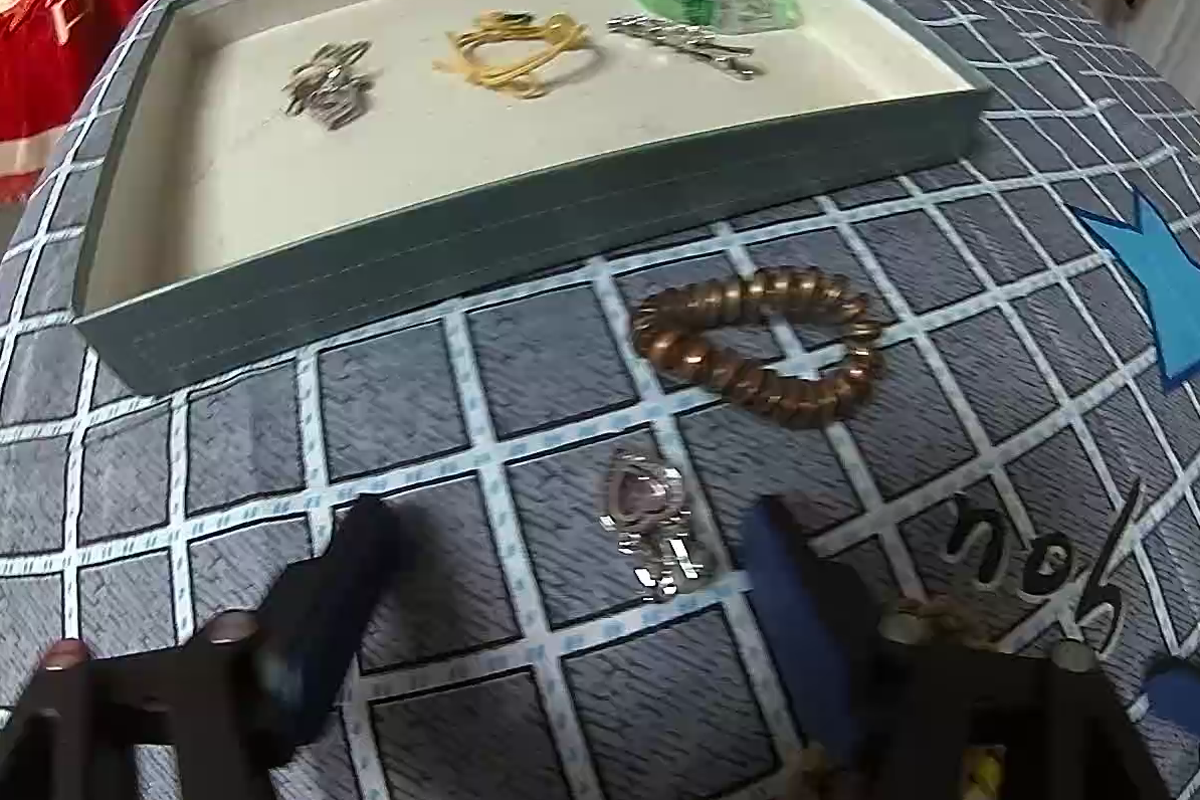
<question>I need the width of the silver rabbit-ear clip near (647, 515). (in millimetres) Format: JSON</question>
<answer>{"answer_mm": 17}</answer>
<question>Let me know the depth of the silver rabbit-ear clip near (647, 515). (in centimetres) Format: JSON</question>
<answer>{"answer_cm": 12.3}</answer>
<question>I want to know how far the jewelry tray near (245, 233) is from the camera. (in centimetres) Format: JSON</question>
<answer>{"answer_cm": 16.9}</answer>
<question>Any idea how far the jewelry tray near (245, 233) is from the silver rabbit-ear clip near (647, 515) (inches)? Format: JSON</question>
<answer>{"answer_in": 5.6}</answer>
